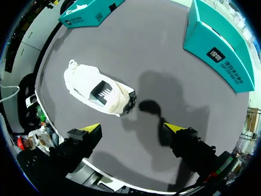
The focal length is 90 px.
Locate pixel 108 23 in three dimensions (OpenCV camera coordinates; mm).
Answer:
(-111, -338, 303)

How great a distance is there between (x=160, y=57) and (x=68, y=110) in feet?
1.399

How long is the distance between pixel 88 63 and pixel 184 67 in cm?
35.6

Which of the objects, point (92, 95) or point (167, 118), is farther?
point (167, 118)

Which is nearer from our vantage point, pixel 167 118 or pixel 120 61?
pixel 167 118

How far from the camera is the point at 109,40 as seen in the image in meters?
0.292

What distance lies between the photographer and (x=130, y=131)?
25.7 cm

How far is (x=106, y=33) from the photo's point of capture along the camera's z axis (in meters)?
0.298

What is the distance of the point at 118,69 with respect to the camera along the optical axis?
0.277 meters

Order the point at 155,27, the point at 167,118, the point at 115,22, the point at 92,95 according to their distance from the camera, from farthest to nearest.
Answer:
1. the point at 115,22
2. the point at 155,27
3. the point at 167,118
4. the point at 92,95

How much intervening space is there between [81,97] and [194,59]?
1.242 ft

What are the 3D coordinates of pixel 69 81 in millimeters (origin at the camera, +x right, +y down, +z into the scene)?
(-184, -38, 208)

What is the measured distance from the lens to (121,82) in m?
0.272

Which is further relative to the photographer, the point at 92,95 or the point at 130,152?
the point at 130,152

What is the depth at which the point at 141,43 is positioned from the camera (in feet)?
0.879

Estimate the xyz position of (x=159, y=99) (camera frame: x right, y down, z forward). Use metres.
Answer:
(0.083, 0.015, 0.247)

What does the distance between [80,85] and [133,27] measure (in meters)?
0.300

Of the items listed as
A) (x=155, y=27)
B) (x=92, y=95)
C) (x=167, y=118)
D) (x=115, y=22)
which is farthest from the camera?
(x=115, y=22)

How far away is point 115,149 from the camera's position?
261 mm

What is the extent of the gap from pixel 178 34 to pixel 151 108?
0.308 m

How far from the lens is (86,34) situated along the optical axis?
0.323 meters

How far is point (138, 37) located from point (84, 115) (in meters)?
0.358

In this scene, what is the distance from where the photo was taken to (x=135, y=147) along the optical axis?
24.9 centimetres
